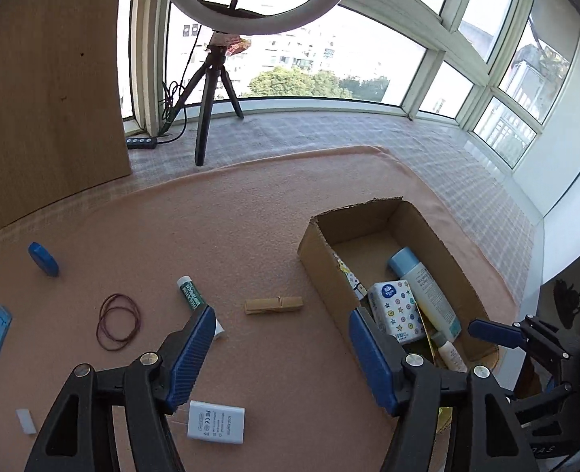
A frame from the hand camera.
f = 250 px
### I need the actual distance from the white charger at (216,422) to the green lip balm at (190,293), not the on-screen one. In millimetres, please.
roughly 127 millimetres

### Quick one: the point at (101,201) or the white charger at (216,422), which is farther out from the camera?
the point at (101,201)

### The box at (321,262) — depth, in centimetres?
roughly 25.1 centimetres

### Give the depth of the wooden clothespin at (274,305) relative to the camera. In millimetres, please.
roughly 245 millimetres

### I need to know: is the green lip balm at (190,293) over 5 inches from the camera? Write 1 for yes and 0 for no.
1

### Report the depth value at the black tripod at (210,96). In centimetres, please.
roughly 33.2 centimetres

